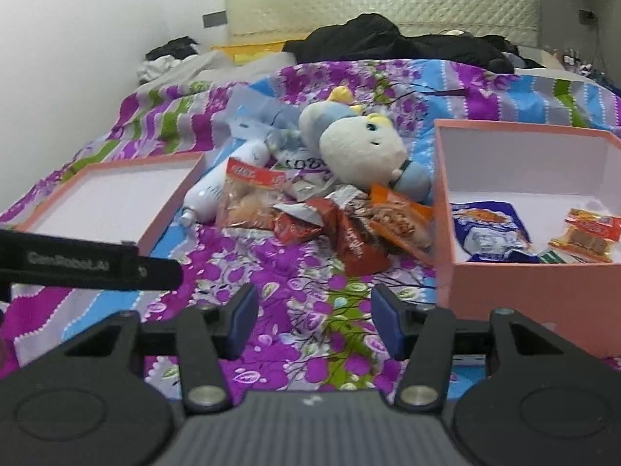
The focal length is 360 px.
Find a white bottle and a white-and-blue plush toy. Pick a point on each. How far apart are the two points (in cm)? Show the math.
White bottle: pixel (201, 201), depth ~ 51.9 cm
White-and-blue plush toy: pixel (361, 148), depth ~ 49.6 cm
Difference in the image plane ~ 24.3 cm
Depth difference = 51.9 - 49.6 = 2.3 cm
Total distance = sqrt(difference in the image plane**2 + depth difference**2) = sqrt(24.3**2 + 2.3**2) = 24.4 cm
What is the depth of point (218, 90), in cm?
88.4
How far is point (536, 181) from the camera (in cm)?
50.9
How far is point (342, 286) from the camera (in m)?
0.393
